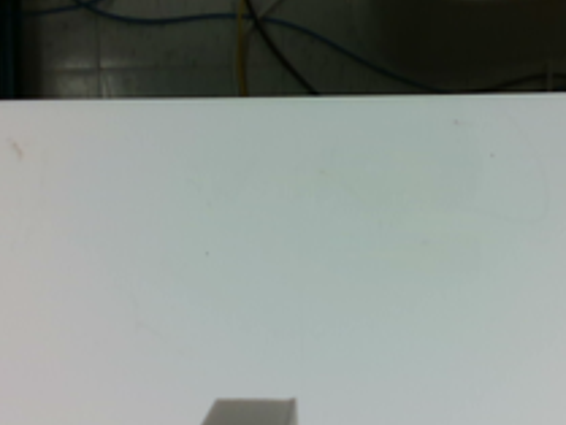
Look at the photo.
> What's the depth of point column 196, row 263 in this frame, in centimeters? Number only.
40.0
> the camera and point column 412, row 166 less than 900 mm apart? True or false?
True
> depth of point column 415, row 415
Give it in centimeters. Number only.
39.2
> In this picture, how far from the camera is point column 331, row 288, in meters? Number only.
0.395
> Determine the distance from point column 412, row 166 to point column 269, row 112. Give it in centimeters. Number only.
7.3
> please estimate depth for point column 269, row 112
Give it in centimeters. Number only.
39.8
